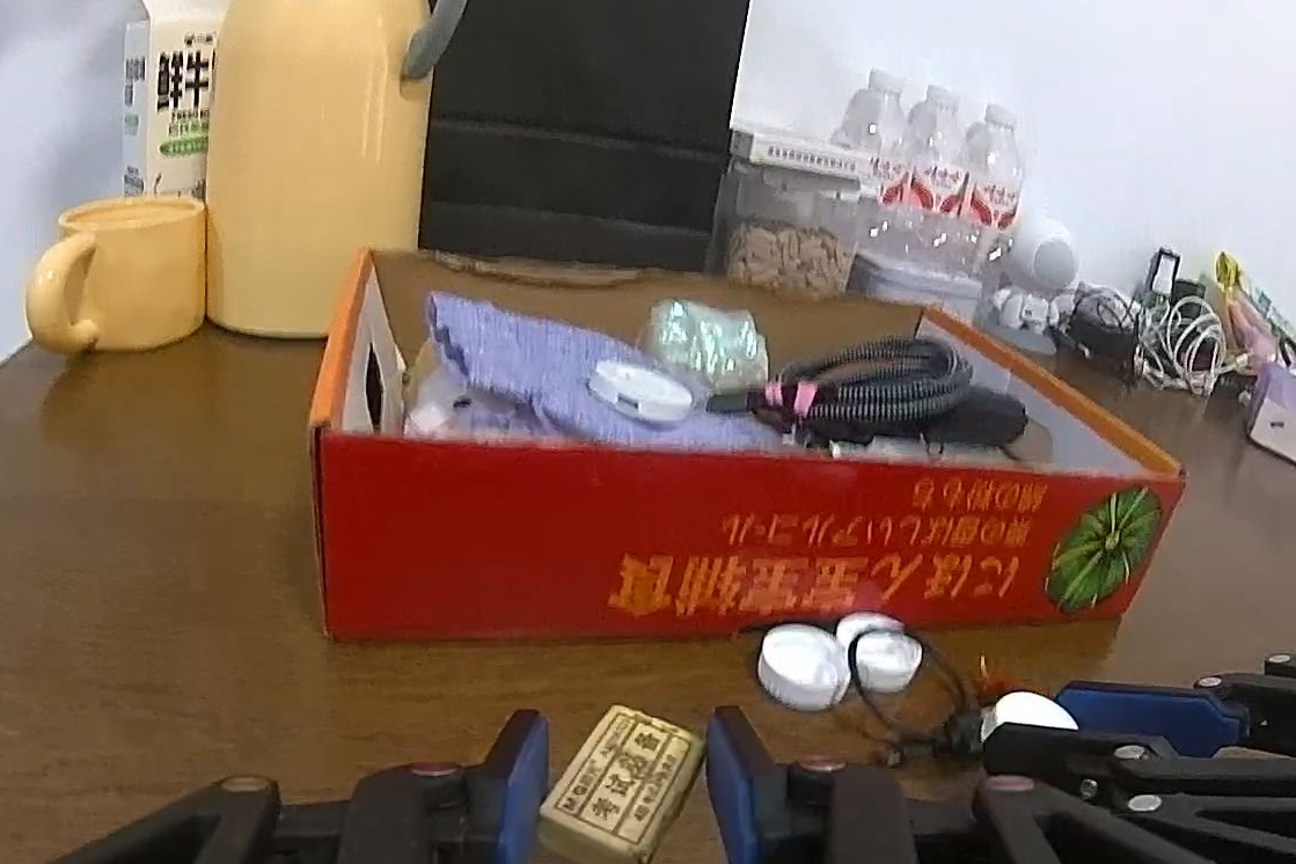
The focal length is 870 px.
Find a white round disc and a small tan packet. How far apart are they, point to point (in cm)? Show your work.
White round disc: at (641, 386), depth ≈ 33.6 cm
Small tan packet: at (622, 788), depth ≈ 14.7 cm
Gap across the image ≈ 9.9 cm
Depth gap = 33.6 - 14.7 = 18.9 cm
Straight-line distance = √(gap across the image² + depth gap²) = √(9.9² + 18.9²) = 21.3 cm
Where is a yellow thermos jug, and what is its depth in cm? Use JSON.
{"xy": [321, 125], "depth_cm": 43.4}
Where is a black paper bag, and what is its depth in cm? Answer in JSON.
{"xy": [587, 79], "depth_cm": 58.0}
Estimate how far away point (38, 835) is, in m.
0.167
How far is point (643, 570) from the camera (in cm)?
26.1
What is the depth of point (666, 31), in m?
0.567
